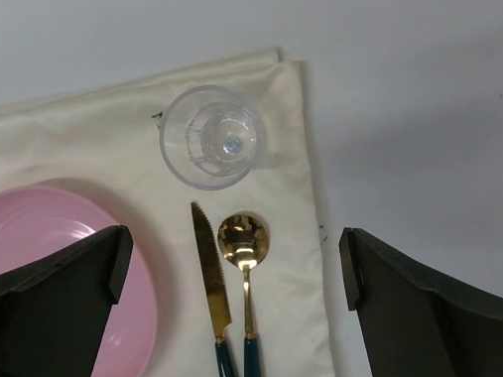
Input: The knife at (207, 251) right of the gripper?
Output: No
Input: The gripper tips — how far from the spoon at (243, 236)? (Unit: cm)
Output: Roughly 15.3 cm
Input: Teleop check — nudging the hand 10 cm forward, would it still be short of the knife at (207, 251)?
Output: No
